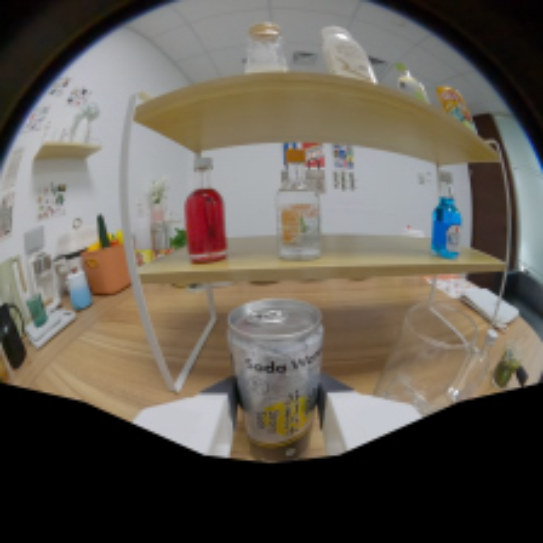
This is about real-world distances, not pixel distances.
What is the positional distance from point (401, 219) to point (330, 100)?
2.19m

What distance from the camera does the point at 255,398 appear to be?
0.10m

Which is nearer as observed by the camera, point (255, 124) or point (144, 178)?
point (255, 124)

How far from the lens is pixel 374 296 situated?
466mm

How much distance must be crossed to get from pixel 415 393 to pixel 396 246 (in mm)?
197

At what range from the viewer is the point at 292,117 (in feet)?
0.65

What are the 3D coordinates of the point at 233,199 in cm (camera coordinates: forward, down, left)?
(189.8, -69.0, 35.6)

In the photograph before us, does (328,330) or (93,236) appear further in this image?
(93,236)

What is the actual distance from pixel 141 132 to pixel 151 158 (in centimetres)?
24.9

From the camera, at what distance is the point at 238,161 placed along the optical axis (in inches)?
70.25

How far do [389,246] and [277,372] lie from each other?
0.22 metres

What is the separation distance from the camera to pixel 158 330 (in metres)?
0.36

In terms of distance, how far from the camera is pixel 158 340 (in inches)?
12.91

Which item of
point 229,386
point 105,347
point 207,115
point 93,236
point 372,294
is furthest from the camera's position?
point 93,236

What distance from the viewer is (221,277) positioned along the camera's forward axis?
16.6cm

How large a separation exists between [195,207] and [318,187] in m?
1.88

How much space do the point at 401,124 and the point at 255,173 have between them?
72.14 inches

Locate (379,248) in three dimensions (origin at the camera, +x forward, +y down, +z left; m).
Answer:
(0.227, -0.029, -0.127)

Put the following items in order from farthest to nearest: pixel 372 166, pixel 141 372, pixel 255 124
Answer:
pixel 372 166 → pixel 141 372 → pixel 255 124

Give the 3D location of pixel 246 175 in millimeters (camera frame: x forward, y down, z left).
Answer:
(1824, -909, 239)

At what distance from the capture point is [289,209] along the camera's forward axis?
0.17m

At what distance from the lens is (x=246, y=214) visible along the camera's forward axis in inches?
76.23
